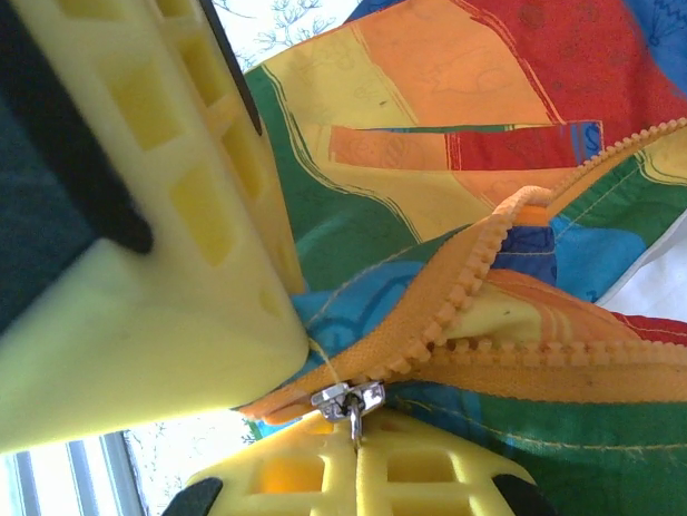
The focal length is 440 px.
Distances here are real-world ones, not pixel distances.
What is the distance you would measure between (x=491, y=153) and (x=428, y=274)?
0.158 m

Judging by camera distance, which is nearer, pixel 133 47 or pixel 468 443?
pixel 133 47

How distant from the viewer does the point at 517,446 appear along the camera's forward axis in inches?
2.78

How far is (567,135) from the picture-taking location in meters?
0.208

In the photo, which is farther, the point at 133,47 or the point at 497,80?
the point at 497,80

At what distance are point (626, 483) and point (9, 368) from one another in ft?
0.265

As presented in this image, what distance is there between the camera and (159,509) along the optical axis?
206 mm

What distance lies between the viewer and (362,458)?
2.67 inches

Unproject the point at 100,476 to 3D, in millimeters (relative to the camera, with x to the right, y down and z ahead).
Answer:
(-121, 109, 216)

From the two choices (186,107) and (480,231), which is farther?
(480,231)

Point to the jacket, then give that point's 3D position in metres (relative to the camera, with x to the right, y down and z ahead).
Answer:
(459, 72), at (0.060, -0.095, 0.223)

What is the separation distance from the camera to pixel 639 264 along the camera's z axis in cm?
14.9

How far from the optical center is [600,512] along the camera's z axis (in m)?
0.064

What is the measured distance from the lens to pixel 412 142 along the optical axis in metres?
0.213

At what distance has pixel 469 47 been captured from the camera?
22.5 cm

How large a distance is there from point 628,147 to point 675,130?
0.069 ft

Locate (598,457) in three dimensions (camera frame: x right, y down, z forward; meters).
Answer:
(0.040, 0.031, 0.067)

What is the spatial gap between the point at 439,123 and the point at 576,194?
0.074 metres
